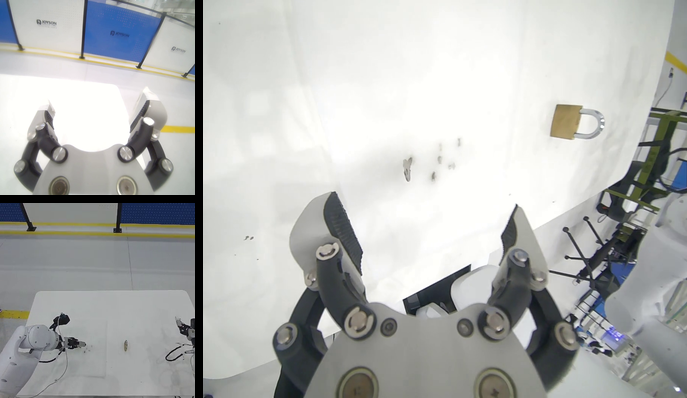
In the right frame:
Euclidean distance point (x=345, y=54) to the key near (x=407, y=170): 10 centimetres.
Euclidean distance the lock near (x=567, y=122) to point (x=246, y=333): 47 centimetres.
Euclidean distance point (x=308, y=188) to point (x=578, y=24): 36 centimetres.
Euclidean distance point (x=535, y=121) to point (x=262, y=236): 33 centimetres.
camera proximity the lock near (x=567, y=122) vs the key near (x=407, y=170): The key.
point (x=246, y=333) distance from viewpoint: 18 centimetres.
